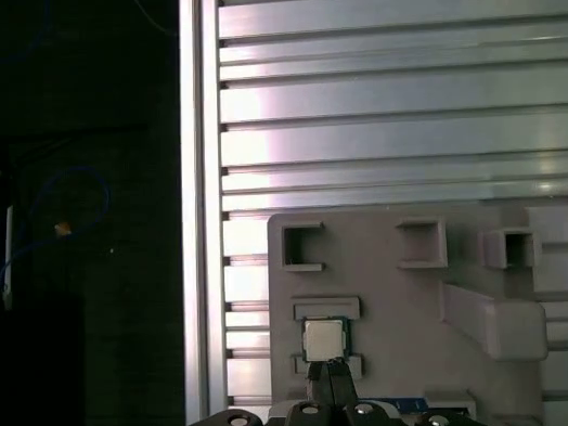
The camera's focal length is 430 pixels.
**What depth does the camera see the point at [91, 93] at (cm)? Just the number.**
135.9

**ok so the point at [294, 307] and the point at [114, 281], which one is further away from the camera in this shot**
point at [114, 281]

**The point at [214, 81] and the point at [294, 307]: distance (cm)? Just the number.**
21.4

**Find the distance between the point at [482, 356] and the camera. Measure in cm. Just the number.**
34.0

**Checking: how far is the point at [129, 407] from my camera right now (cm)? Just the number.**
125.8

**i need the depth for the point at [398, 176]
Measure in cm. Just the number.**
36.7

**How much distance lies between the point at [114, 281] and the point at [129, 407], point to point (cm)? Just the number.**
36.6

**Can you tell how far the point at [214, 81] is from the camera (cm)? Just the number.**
39.3

